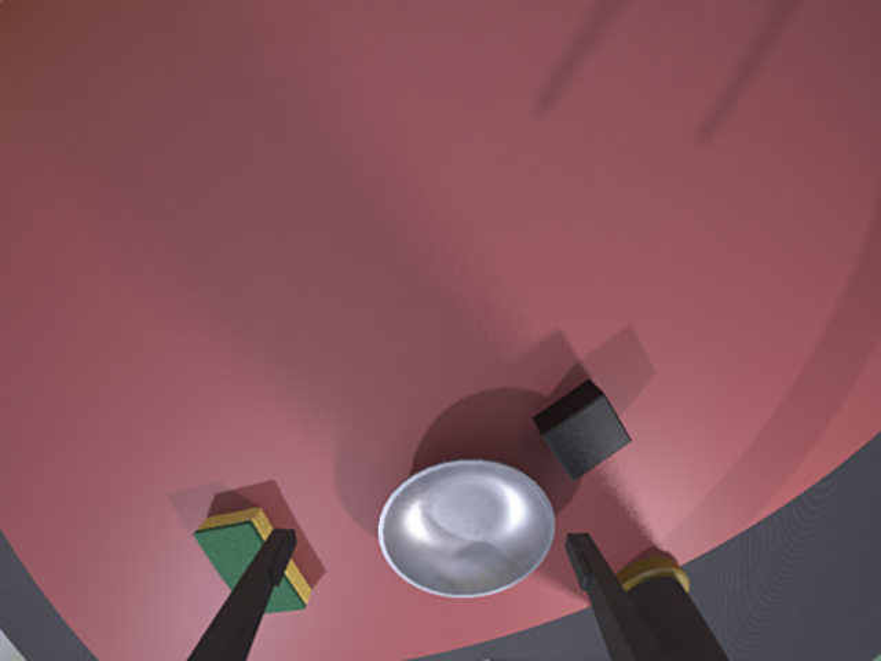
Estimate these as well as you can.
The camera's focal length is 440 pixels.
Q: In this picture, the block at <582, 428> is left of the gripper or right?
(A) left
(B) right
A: B
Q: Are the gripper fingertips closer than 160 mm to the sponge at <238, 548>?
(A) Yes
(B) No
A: B
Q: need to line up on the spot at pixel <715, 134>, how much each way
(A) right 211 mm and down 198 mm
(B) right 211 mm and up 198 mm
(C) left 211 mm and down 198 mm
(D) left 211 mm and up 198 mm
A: B
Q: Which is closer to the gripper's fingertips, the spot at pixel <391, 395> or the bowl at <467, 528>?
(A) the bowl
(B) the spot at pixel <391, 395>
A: B
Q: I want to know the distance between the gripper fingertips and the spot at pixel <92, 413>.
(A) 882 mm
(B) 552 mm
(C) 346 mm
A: C
